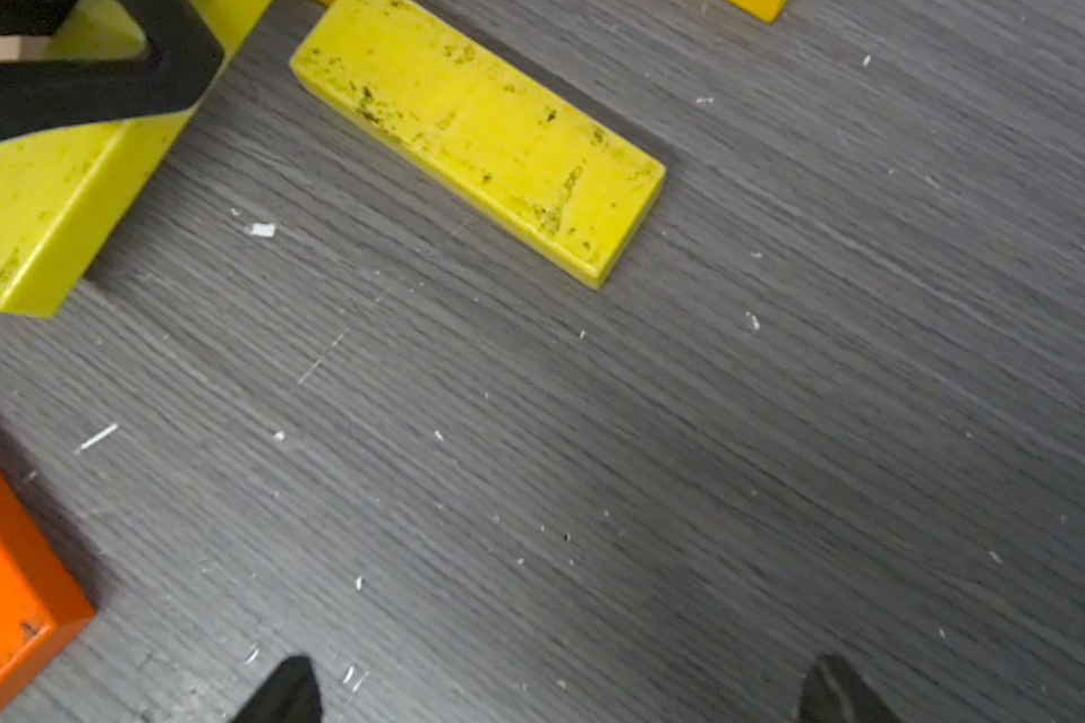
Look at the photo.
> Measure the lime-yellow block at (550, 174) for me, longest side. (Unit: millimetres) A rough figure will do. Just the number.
90
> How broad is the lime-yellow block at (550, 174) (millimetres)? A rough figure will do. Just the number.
30
